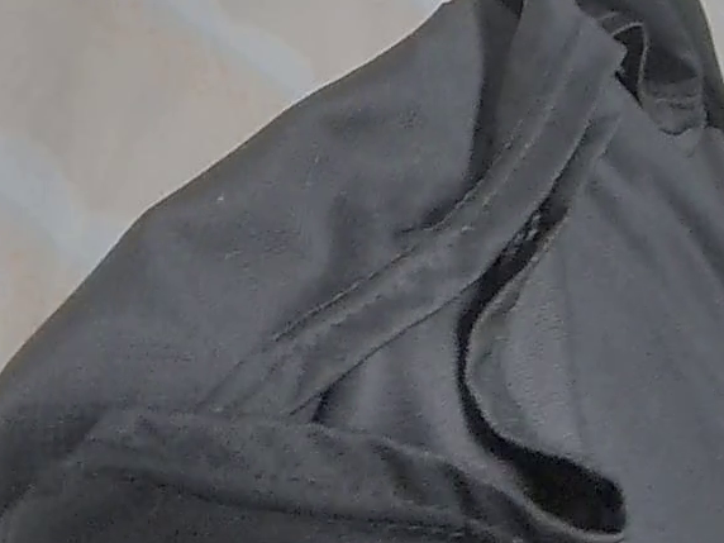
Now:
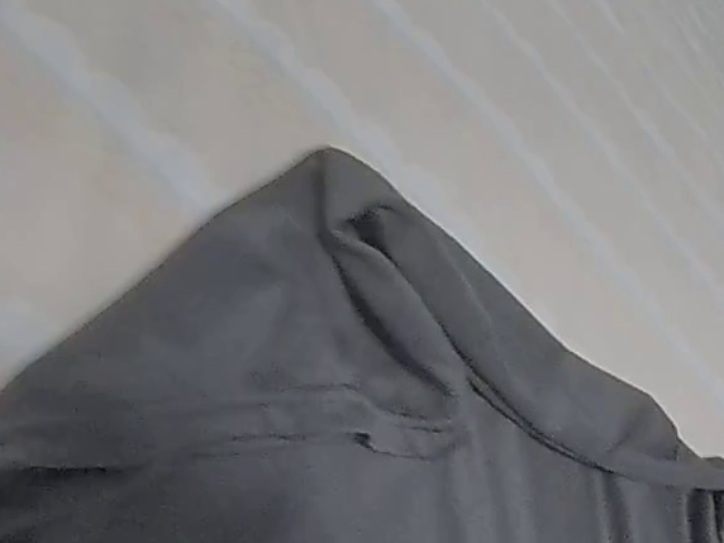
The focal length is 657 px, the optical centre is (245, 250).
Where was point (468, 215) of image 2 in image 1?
hidden
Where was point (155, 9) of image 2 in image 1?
out of view
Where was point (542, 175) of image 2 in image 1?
hidden
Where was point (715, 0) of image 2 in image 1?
out of view
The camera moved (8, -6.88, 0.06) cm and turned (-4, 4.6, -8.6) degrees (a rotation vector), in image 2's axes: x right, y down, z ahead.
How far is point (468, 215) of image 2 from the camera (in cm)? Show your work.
Same point in image 1: hidden, so can't triangulate
Depth by eye ≈ 27.7 cm
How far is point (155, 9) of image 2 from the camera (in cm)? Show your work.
Same point in image 1: out of view, so can't triangulate
Depth by eye ≈ 23.2 cm
